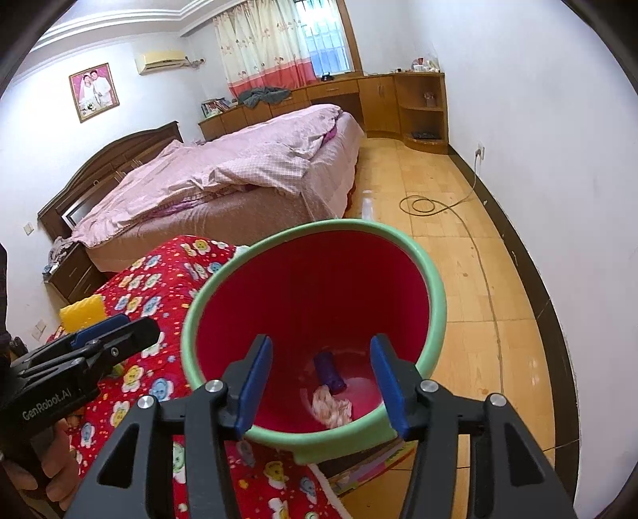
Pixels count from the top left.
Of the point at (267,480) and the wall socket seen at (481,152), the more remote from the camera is the wall socket seen at (481,152).
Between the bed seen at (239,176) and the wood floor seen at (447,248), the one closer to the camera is the bed.
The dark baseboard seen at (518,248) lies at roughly 0.807 meters from the camera.
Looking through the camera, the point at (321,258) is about 0.311 meters away.
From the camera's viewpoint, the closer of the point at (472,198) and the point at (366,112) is the point at (472,198).
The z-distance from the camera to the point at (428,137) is 1.950 meters.
